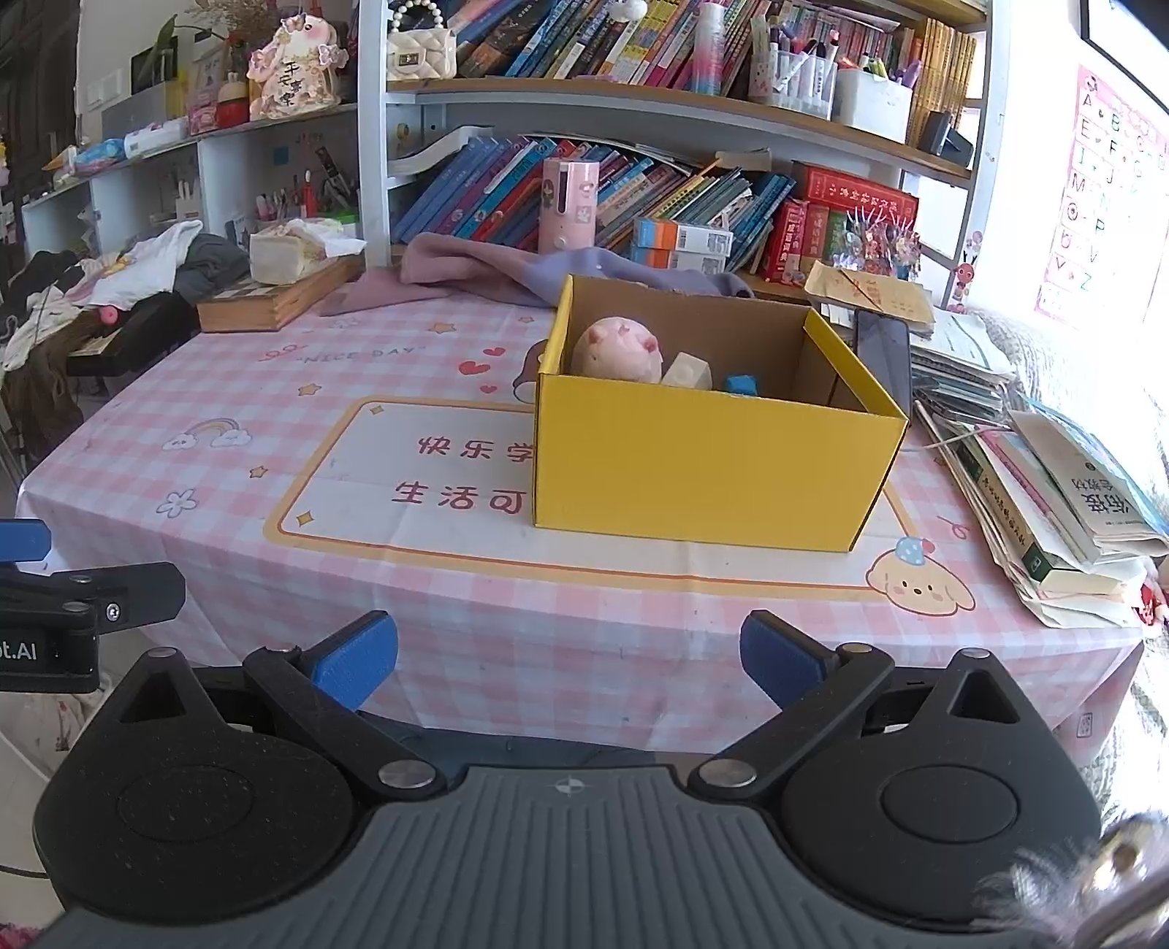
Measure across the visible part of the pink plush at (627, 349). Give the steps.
Physical size ≈ 6.6 cm
Edge pixels: (577, 344), (660, 353)
Apparent size = √((660 - 577)² + (353 - 344)²) = 83 px
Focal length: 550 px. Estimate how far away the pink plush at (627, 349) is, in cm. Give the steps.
Depth = focal length · physical size / apparent size = 550 · 6.6 / 83 = 43.7 cm
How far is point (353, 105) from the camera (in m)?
0.690
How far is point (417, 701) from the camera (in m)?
0.413
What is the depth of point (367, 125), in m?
0.658
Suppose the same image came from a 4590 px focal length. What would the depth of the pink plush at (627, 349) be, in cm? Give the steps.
Depth = focal length · physical size / apparent size = 4590 · 6.6 / 83 = 365.0 cm
